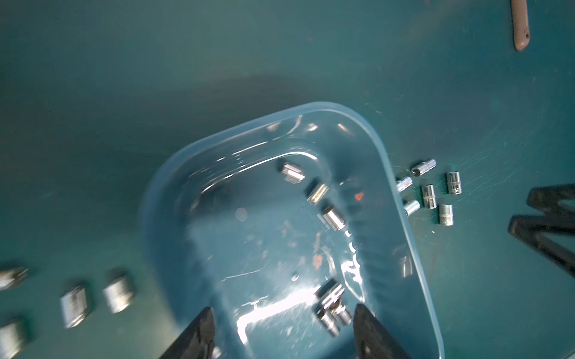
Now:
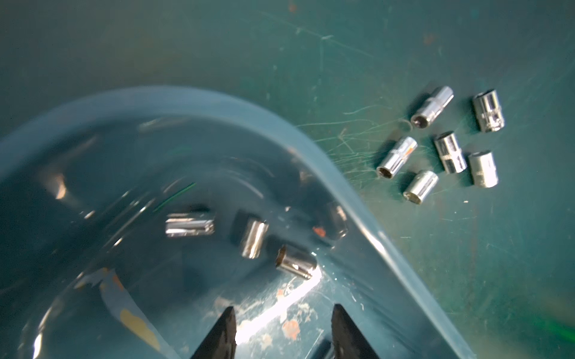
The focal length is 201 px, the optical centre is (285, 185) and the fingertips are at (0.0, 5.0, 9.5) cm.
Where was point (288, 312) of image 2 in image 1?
[319, 249]
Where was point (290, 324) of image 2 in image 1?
[317, 257]
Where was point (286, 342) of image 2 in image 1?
[312, 267]
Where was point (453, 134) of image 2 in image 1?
[432, 185]
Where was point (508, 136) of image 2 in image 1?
[463, 203]
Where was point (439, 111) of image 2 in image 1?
[427, 170]
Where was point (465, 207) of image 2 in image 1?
[432, 235]
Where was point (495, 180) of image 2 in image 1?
[451, 222]
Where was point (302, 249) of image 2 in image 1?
[340, 212]
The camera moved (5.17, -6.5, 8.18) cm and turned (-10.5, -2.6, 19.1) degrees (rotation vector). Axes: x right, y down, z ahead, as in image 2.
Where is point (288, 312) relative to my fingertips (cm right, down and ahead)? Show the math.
Match in image 1: (319, 249)
Lens distortion: small
Without the rotation = (319, 249) rotated by (10.5, 2.6, -19.1) degrees = (340, 196)
Shift in y = 196 - 312 = -116 px
Pixels from centre = 196 - 185 = 11 px
Depth = (focal length * move down - pixels from centre * move ahead) / shift = (201 * (-6.5) - 11 * 8.18) / (-116) = (-1306.5 - 89.98) / (-116) = -1396.48 / (-116) = 12.0 cm
Right of the camera: about 0.2 cm
Down from the camera: about 7.0 cm
Offset = (right, down, depth) - fingertips = (0.2, 7.0, 12.0) - (0.0, 5.0, 9.5) = (0.2, 2.0, 2.5) cm
Between the fingers? no
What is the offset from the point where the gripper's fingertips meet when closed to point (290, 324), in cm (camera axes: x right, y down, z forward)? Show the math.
Match in image 1: (317, 257)
Lens distortion: small
Without the rotation = (317, 257) rotated by (10.5, 2.6, -19.1) degrees = (340, 204)
Shift in y = 204 - 324 = -120 px
Pixels from centre = 204 - 185 = 19 px
Depth = (focal length * move down - pixels from centre * move ahead) / shift = (201 * (-6.5) - 19 * 8.18) / (-120) = (-1306.5 - 155.42) / (-120) = -1461.92 / (-120) = 12.2 cm
Right of the camera: about 0.3 cm
Down from the camera: about 7.9 cm
Offset = (right, down, depth) - fingertips = (0.3, 7.9, 12.2) - (0.0, 5.0, 9.5) = (0.3, 2.9, 2.7) cm
Between the fingers? no
